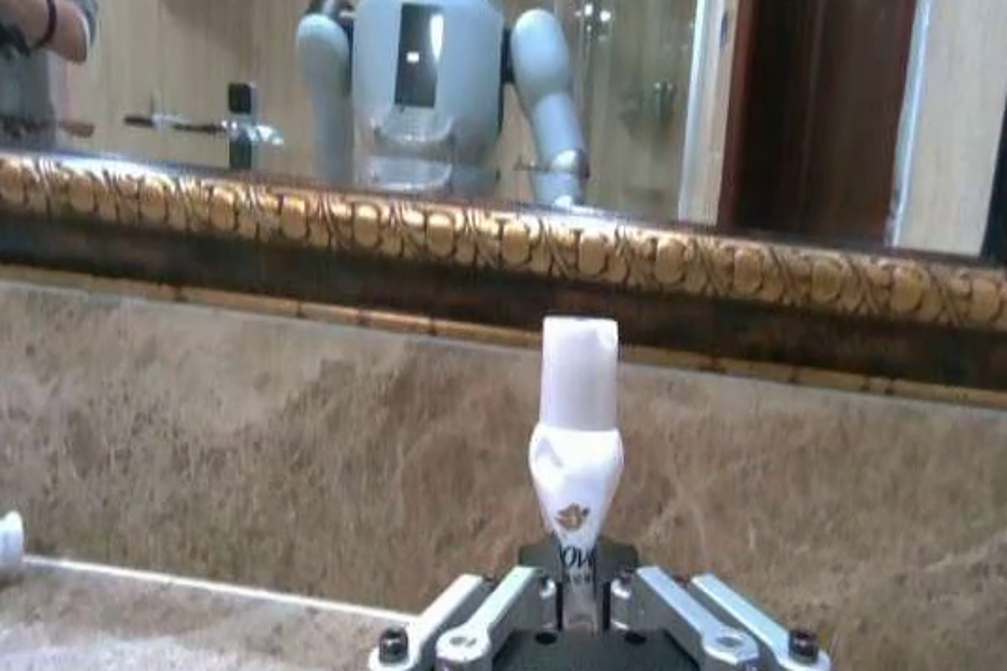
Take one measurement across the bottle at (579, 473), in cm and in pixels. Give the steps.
Actual span ≈ 3.1 cm
Edge pixels: (532, 473), (620, 473)
Apparent span = 620 − 532 = 88 px
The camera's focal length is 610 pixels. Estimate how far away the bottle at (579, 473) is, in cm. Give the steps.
Distance from the camera = focal length × actual span / apparent span = 610 × 3.1 / 88 = 21.5 cm
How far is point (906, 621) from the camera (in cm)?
33.3
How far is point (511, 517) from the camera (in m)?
0.342
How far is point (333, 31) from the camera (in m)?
1.138
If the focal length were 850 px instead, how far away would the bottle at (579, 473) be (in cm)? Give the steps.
Distance from the camera = focal length × actual span / apparent span = 850 × 3.1 / 88 = 29.9 cm
